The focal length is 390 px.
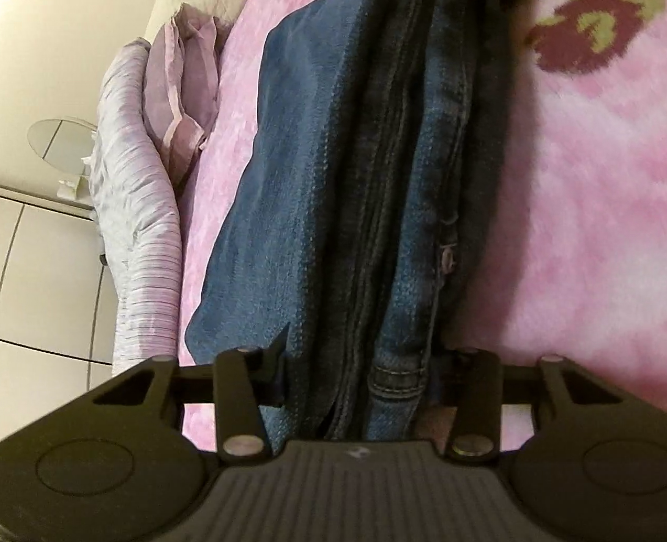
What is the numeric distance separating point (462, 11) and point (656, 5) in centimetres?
7.7

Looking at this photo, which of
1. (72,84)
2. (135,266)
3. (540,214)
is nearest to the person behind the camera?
(540,214)

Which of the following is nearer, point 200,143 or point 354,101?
point 354,101

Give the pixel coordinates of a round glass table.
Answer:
(58, 141)

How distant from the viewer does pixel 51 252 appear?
5.335ft

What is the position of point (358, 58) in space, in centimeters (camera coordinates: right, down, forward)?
(0.7, -6.6, 10.9)

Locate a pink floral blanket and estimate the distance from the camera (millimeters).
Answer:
[628,218], 95 millimeters

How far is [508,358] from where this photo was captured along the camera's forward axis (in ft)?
0.427

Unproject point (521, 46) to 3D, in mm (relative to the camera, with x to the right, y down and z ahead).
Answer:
(80, -97, 135)

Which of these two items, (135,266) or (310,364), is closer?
(310,364)

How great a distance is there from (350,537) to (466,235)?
0.112m

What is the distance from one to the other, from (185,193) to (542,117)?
89.4 centimetres

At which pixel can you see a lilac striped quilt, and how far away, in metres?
[141,218], 0.746 metres

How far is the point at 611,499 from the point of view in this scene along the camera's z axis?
42mm

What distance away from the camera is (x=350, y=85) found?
11.0cm

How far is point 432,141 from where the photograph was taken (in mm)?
110

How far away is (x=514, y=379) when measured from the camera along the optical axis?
0.297 feet

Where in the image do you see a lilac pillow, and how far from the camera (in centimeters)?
(188, 77), 82.2 centimeters

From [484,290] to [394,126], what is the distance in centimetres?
7.3

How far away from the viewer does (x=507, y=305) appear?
5.28 inches

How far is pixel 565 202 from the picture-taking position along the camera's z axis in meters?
0.117
